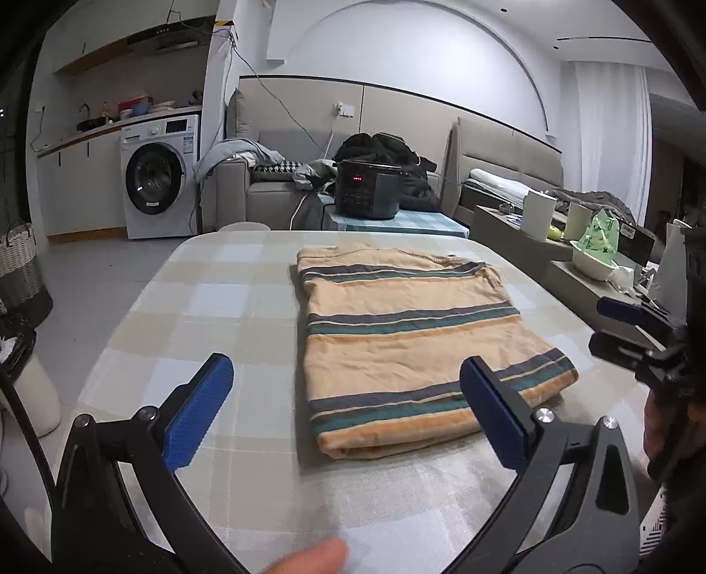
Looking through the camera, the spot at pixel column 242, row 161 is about 150 centimeters away.
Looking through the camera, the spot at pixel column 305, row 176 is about 165 centimeters away.
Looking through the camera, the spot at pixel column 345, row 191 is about 113 centimeters away.
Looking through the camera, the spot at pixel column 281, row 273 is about 41 centimeters away.
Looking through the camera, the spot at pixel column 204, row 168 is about 153 centimeters away.
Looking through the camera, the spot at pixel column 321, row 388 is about 21 centimeters away.
